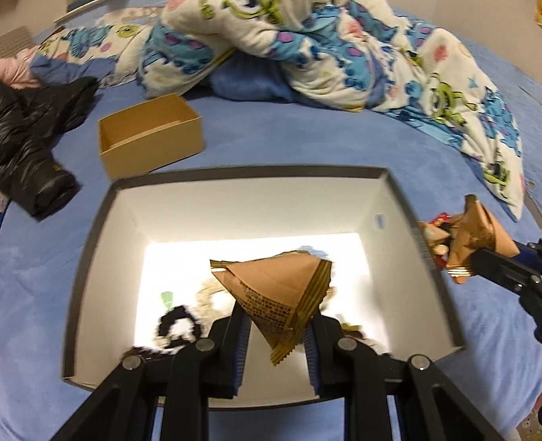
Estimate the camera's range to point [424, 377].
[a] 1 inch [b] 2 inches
[b] 2 inches
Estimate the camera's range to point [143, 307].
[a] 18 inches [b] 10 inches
[b] 10 inches
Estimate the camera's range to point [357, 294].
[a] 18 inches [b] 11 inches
[b] 11 inches
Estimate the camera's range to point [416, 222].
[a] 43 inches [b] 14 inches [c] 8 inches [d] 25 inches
[c] 8 inches
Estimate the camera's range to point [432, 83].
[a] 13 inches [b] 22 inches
[b] 22 inches
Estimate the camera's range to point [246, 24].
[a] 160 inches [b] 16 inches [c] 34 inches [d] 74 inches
[b] 16 inches
